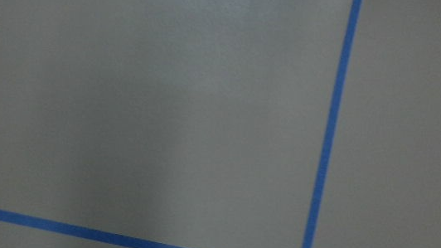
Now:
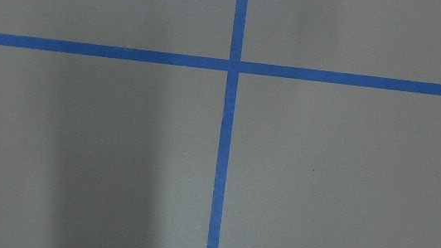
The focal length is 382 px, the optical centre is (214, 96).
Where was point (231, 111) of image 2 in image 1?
out of view
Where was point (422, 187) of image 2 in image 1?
out of view
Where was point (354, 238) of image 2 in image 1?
out of view
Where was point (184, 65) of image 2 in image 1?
out of view
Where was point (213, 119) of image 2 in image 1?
out of view
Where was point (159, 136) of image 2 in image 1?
out of view
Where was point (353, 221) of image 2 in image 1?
out of view
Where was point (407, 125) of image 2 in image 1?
out of view
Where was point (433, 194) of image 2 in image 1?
out of view
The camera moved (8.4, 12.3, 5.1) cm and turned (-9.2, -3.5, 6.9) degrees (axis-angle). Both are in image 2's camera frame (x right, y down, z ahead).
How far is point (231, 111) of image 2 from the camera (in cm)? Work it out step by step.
Same point in image 1: out of view, so can't triangulate
Depth ≈ 34.0 cm
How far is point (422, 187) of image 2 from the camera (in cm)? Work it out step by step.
Same point in image 1: out of view, so can't triangulate
Depth ≈ 34.7 cm
